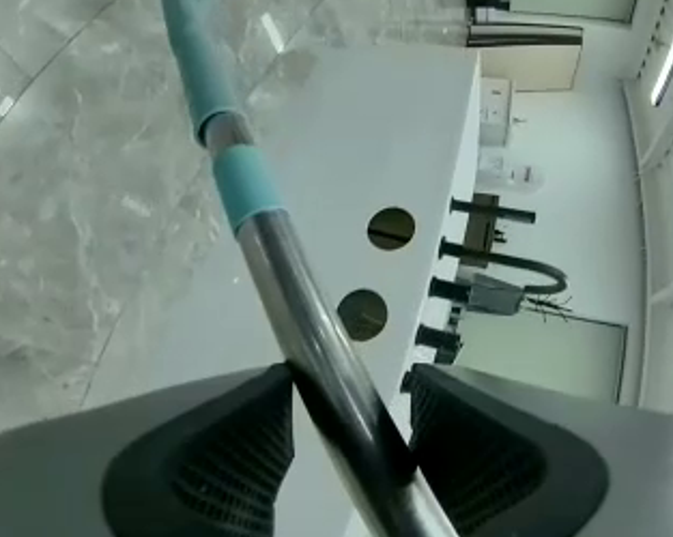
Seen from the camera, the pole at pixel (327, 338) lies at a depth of 10.6 centimeters.
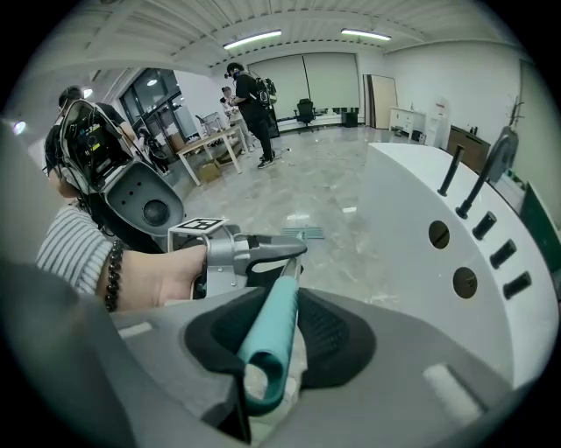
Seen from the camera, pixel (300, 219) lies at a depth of 116.2 centimeters.
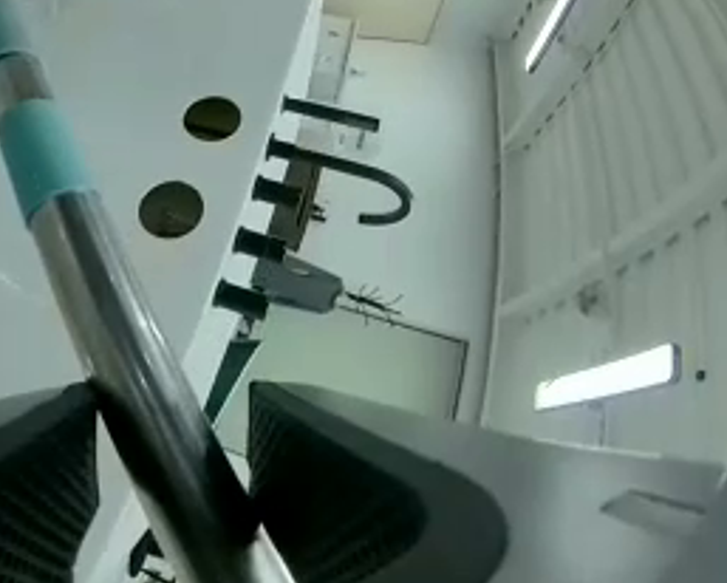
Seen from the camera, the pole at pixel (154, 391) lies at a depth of 10.4 centimeters.
